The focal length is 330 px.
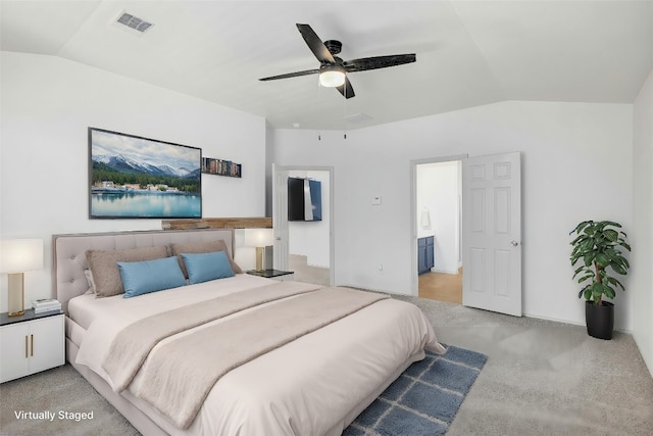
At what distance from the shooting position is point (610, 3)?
2021 millimetres

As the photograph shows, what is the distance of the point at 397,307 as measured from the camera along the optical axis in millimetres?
2654

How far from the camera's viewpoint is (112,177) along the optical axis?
3.40 metres

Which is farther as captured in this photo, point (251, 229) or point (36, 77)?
point (251, 229)

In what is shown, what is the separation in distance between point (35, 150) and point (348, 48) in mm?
2891

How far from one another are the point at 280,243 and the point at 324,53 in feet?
10.7

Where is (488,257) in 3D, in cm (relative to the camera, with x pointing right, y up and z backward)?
(211, -52, -437)

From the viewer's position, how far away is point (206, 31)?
2703mm

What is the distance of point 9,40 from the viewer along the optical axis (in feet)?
8.63

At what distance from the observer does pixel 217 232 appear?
426cm

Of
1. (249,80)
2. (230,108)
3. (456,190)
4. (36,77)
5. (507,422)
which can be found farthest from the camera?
(456,190)

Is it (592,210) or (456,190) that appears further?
(456,190)

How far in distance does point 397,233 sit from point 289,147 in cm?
228

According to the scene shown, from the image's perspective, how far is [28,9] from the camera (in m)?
2.27

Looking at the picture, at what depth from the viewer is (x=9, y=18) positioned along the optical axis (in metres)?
2.36

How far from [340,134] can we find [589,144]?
11.1 ft

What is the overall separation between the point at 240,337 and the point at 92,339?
1.19 metres

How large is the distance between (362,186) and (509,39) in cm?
322

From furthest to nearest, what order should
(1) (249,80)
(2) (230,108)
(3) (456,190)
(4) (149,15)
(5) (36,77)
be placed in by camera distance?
(3) (456,190)
(2) (230,108)
(1) (249,80)
(5) (36,77)
(4) (149,15)

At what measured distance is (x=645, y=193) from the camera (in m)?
2.95

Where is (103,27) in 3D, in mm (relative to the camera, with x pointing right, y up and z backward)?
(-1750, 1498, -2625)

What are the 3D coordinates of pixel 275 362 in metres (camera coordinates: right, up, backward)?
(-0.26, -0.73, -1.69)

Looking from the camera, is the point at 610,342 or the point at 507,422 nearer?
the point at 507,422
